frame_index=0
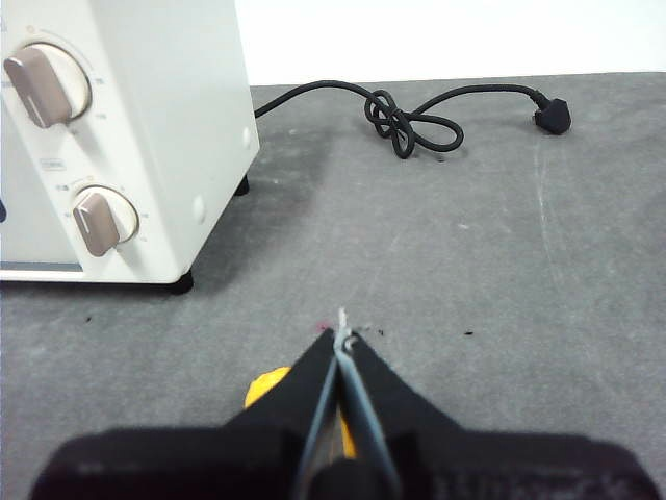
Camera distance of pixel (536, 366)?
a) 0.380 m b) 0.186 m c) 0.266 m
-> c)
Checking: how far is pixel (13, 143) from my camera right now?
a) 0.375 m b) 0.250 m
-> b)
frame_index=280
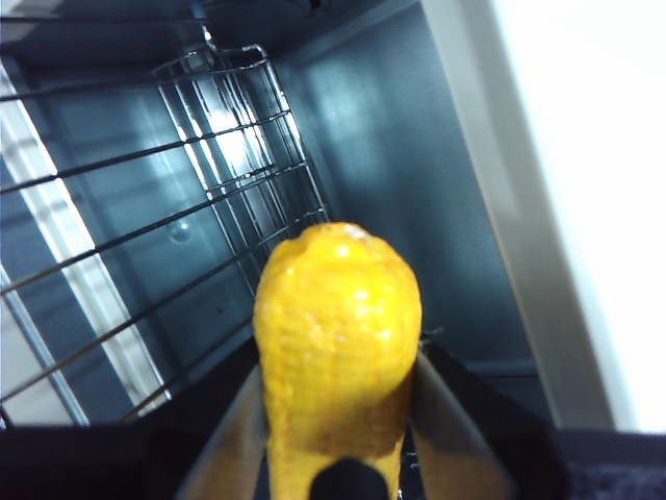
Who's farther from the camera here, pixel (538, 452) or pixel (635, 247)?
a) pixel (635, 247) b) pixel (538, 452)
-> a)
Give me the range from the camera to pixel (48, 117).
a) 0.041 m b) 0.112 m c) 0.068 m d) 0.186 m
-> d)
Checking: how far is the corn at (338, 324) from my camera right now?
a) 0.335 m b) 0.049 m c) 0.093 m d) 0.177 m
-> c)
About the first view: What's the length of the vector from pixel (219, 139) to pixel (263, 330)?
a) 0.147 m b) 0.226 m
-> a)
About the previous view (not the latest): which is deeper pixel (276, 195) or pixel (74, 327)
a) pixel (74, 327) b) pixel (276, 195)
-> b)
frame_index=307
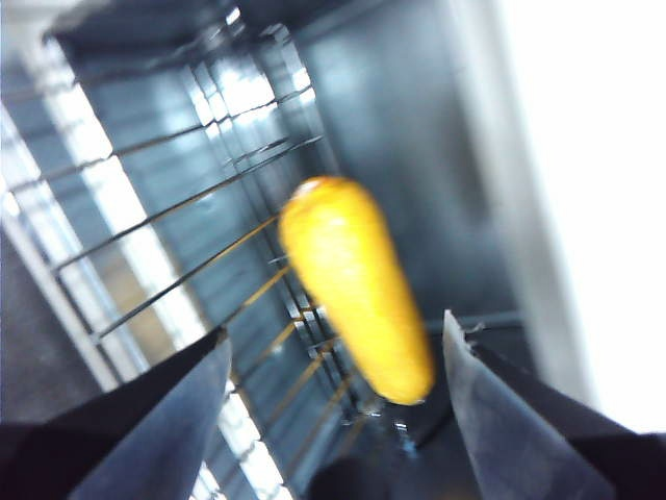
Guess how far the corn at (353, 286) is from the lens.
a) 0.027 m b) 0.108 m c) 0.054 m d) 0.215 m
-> d)
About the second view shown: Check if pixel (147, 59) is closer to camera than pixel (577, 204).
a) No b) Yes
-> a)
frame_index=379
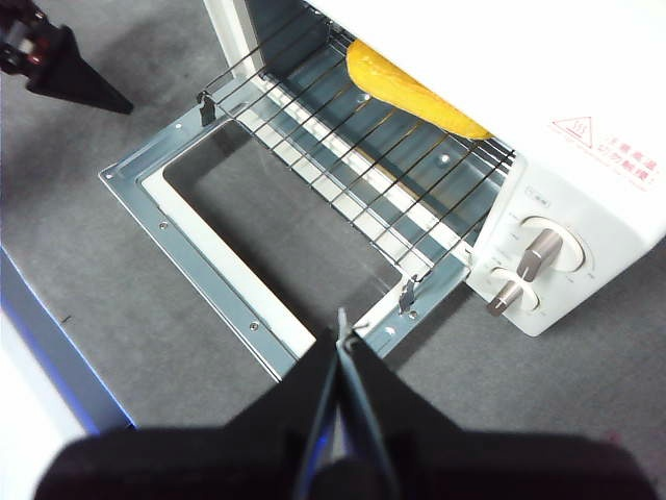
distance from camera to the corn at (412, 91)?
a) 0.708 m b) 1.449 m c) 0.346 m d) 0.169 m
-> c)
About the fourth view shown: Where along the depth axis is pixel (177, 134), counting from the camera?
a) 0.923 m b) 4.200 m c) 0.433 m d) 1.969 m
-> c)
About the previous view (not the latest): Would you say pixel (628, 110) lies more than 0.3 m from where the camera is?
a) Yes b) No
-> b)
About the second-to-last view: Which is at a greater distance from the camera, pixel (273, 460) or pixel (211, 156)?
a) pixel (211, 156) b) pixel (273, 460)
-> a)
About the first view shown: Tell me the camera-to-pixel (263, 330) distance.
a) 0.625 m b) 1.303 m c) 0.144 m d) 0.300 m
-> d)
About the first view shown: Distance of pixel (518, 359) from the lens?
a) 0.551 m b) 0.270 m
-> b)
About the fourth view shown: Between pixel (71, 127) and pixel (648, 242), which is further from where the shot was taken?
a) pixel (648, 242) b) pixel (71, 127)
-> b)
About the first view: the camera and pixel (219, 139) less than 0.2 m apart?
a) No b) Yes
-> a)
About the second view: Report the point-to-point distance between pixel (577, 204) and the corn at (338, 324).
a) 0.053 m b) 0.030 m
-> a)
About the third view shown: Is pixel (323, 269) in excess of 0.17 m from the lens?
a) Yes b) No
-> a)
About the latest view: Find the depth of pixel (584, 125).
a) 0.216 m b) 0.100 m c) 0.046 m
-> a)
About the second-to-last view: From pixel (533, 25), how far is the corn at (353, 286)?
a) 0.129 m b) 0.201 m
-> a)
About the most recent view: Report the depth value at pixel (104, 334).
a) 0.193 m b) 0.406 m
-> b)
